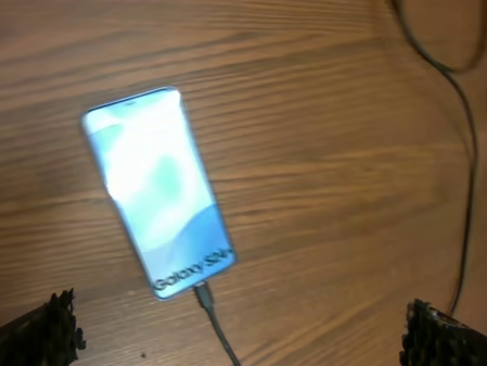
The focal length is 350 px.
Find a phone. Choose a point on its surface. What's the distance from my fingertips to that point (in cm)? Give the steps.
Where the fingertips would meet: pixel (240, 321), depth: about 9.5 cm
Phone: pixel (136, 126), depth: about 26.8 cm
Ahead = object depth - fingertip depth = 26.8 - 9.5 = 17.3 cm
Right of the fingertips: about -8.1 cm
Down from the fingertips: about -8.7 cm
Distance = sqrt(ahead^2 + right^2 + down^2) = sqrt(17.3^2 + (-8.1)^2 + (-8.7)^2) = 21.0 cm
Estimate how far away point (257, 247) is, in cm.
32.5
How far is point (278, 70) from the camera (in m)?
0.326
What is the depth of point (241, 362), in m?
0.323
